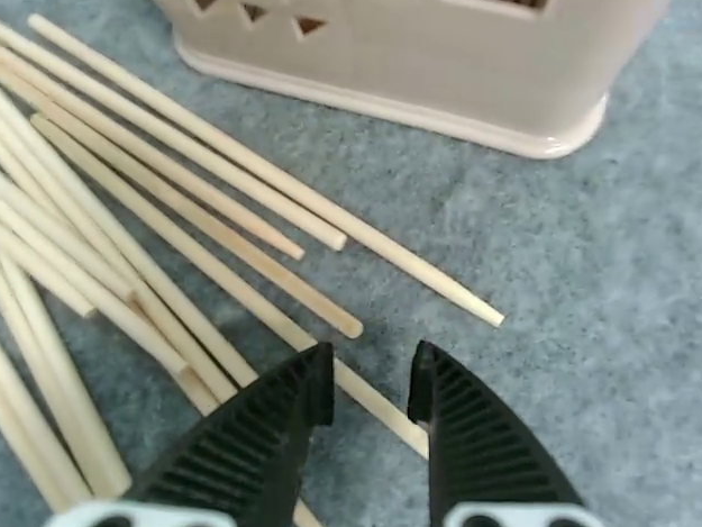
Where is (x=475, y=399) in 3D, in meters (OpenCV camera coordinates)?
(0.026, 0.028, 0.104)

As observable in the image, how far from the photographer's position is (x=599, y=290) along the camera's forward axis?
142 mm

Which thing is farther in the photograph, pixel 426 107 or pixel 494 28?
pixel 426 107

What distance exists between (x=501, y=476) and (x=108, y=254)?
5.05 inches

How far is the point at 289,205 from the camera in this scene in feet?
0.511

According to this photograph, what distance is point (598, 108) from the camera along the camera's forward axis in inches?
5.88

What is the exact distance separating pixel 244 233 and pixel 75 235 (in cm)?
5.1

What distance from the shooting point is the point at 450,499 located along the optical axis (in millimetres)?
80

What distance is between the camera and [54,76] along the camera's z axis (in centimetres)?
17.9

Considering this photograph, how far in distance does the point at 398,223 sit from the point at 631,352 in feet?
0.244

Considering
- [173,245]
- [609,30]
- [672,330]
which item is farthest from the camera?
[173,245]

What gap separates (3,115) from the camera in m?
0.171

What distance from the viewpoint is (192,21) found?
0.152 metres

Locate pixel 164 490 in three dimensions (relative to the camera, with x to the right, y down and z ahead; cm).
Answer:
(-2.9, 3.5, 8.0)

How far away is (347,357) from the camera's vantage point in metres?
0.146

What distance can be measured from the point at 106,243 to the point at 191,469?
9.6 centimetres

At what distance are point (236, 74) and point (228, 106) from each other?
0.034ft

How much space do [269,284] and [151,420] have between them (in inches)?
2.01

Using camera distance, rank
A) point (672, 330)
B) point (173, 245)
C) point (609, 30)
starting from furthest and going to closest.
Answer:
point (173, 245), point (672, 330), point (609, 30)

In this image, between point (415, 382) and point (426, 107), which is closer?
point (415, 382)

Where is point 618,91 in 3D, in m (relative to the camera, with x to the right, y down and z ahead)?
(0.083, -0.054, 0.156)

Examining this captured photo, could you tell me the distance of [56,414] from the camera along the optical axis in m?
0.148

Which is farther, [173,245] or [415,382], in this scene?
[173,245]
